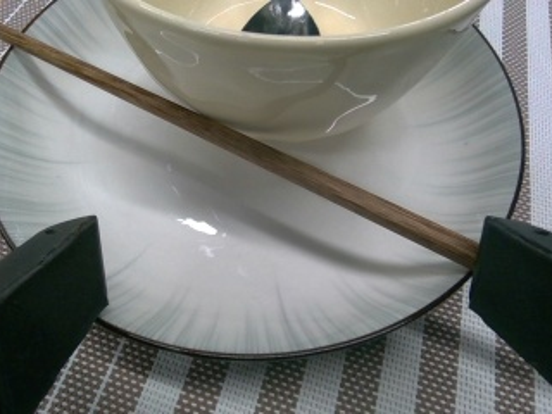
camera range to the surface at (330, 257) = 4.8 inches
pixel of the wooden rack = no wooden rack in view
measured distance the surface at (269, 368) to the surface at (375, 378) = 1.3 inches
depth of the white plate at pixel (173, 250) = 4.8 inches
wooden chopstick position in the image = (233, 142)
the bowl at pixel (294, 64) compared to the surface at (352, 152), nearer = the bowl at pixel (294, 64)
